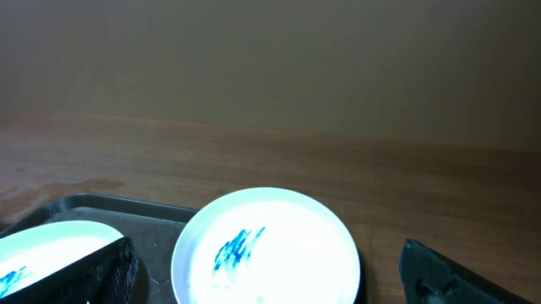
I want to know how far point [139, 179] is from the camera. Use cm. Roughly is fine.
I'd say 44 cm.

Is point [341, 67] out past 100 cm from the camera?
No

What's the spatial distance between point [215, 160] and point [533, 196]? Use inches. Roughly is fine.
Roughly 21 in in a straight line.

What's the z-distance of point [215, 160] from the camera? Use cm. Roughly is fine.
About 51 cm.

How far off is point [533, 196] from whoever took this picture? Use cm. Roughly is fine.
Its depth is about 44 cm.

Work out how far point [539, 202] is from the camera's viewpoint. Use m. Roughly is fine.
It's about 0.42 m away.

